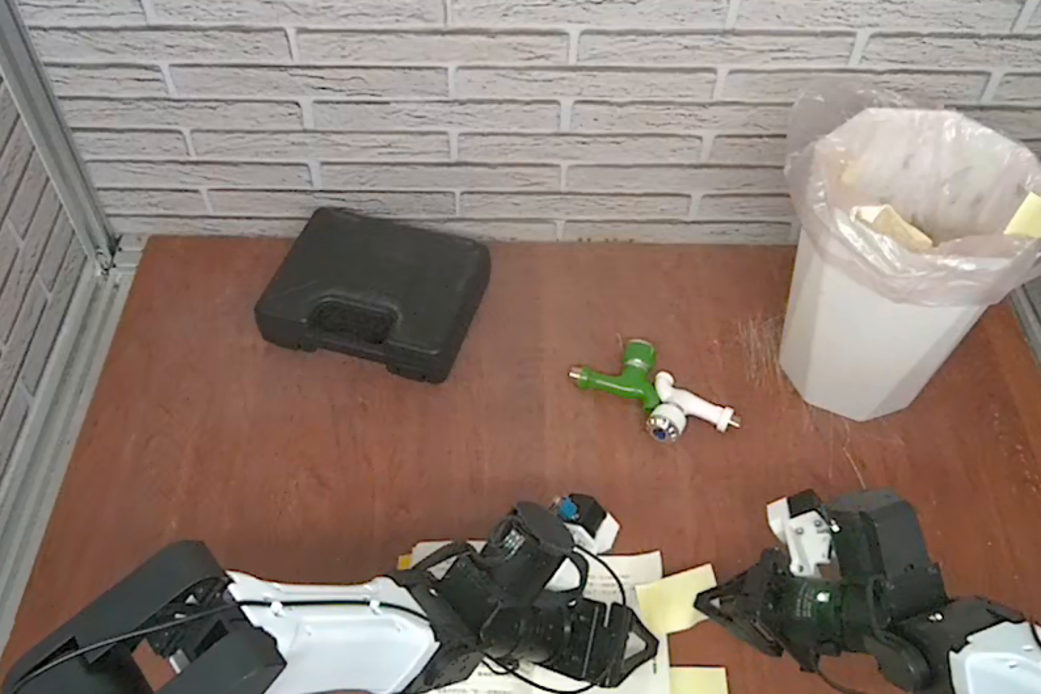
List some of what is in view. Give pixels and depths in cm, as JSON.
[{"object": "pink plastic bin liner", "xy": [889, 221], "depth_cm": 84.3}, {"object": "white trash bin", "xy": [867, 353], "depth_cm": 95.5}, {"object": "green white toy faucet", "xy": [670, 406], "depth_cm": 104.4}, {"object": "black plastic tool case", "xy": [405, 297], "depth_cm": 108.9}]
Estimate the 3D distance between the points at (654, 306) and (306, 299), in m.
0.421
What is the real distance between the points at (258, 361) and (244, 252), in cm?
18.7
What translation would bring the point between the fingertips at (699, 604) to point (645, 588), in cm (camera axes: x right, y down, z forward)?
-4.5, -0.7, 2.8
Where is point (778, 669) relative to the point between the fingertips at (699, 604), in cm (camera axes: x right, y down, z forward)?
7.7, 6.6, 1.6
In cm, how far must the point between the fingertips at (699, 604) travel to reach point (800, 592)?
12.0
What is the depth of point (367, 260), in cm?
113.9
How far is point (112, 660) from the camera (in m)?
0.489
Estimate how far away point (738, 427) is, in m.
1.044
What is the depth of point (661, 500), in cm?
100.2
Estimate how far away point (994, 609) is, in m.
0.654
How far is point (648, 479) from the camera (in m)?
1.019
